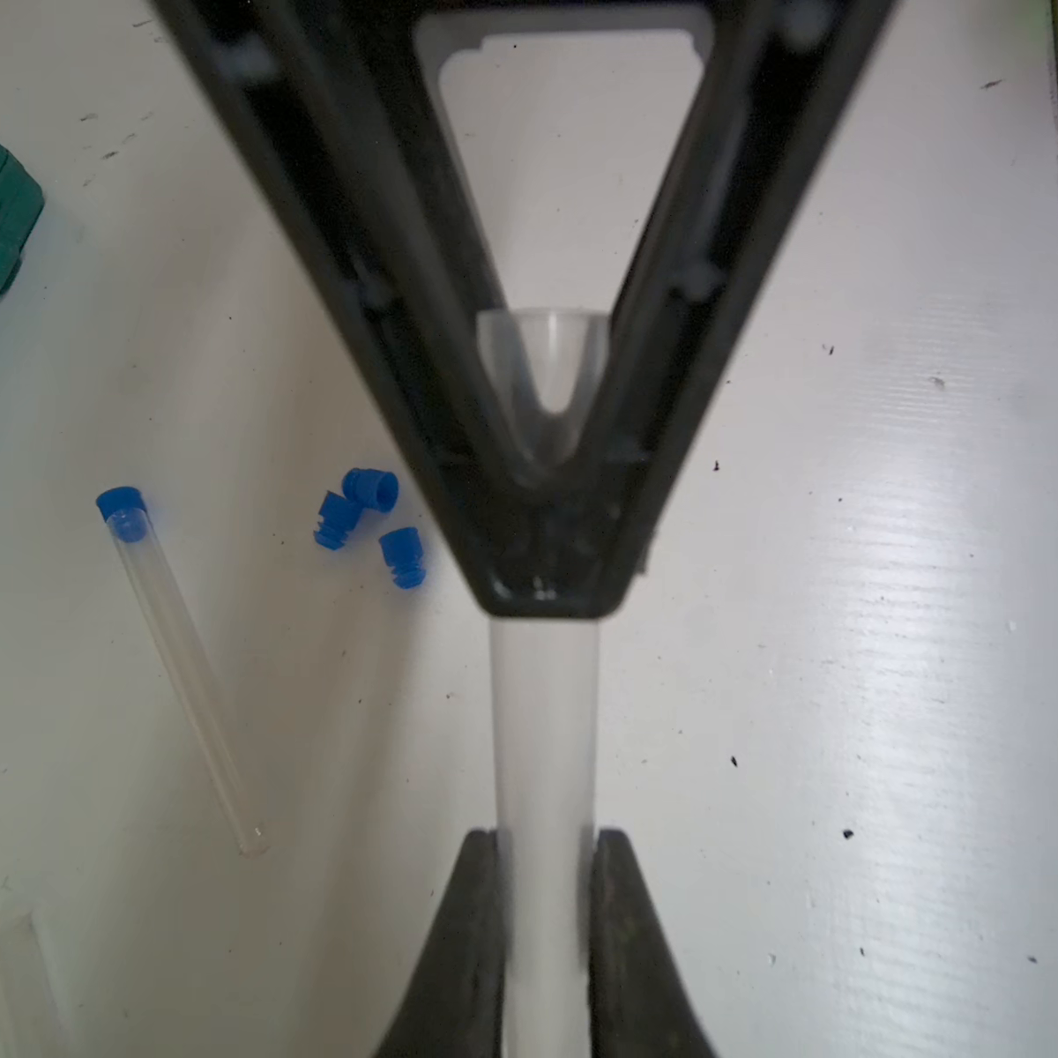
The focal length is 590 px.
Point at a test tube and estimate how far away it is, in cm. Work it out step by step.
Pixel: (193, 681)
Endpoints: (116, 489), (265, 850)
Span in the image = sqrt((265 - 116)**2 + (850 - 489)**2) = 391 px
True span ~ 16.2 cm
Depth = focal length * true span / span in the image = 590 * 16.2 / 391 = 24.4 cm
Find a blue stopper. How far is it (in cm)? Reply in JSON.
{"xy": [369, 487], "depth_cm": 24.5}
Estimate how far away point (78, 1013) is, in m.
0.215
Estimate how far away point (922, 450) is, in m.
0.225
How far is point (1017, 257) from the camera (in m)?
0.241
